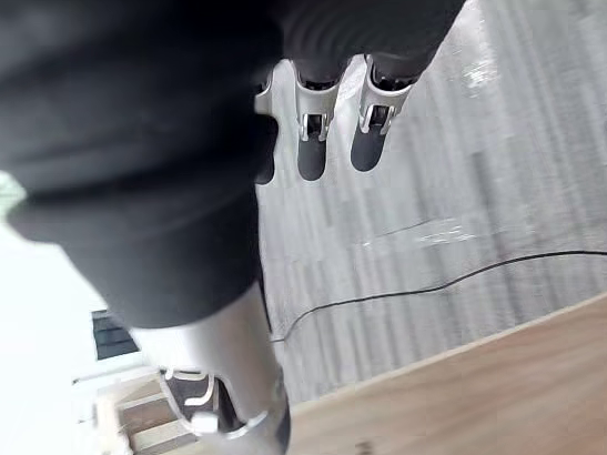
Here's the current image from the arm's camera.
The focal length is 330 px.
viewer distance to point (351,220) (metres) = 1.082
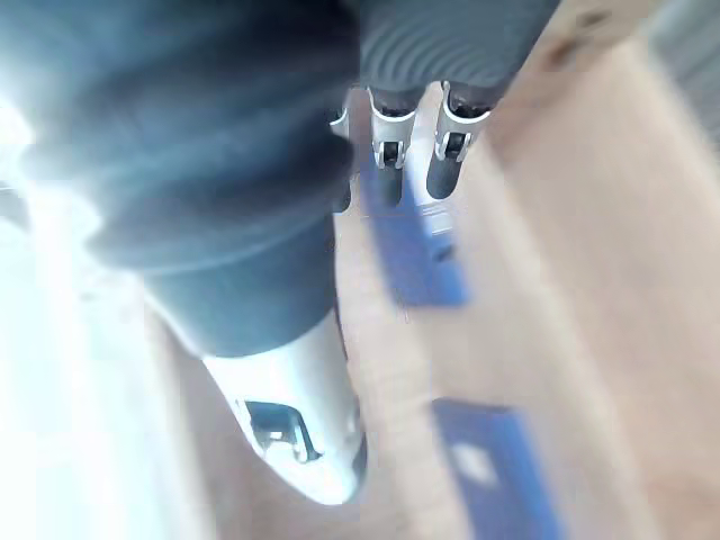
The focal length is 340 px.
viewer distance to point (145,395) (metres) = 0.277
